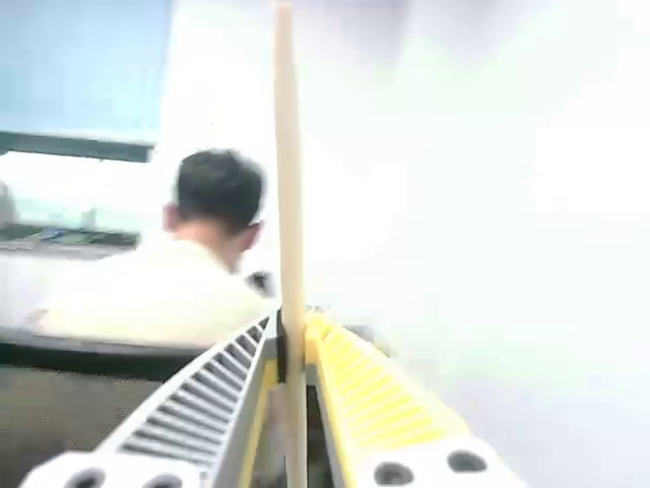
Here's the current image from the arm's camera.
**Which is further into the scene, the spot at 483,100 or the spot at 547,120? Tell me briefly.**
My answer is the spot at 483,100.

**Which is further into the scene, the spot at 498,174 or the spot at 535,289? Tell me briefly.**
My answer is the spot at 498,174.

**Which is further into the scene, the spot at 591,205 or the spot at 499,178? Tell me briefly.**
My answer is the spot at 499,178.

**How far are the spot at 591,205 and the spot at 535,289 from each other? Tell me briefly.**
Close to 23.6 cm.

